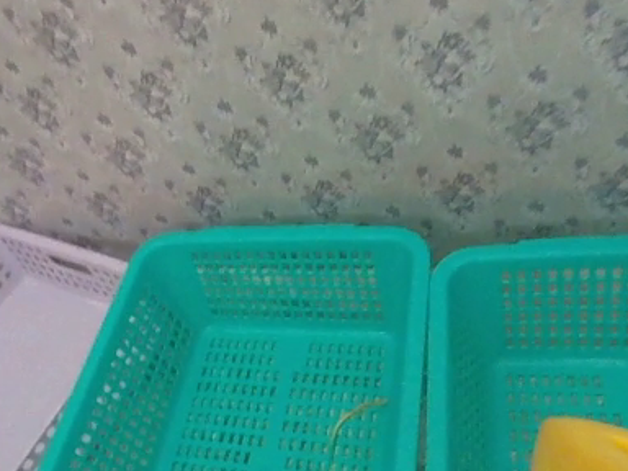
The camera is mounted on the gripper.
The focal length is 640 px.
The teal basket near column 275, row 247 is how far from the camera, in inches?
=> 21.6 in.
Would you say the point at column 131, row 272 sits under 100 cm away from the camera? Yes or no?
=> Yes.
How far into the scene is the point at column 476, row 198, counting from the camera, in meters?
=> 0.538 m.
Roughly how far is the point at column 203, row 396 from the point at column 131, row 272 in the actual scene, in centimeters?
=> 13.0 cm.
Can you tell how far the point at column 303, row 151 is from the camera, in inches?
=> 20.9 in.
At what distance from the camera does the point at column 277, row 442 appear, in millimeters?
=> 530 mm.
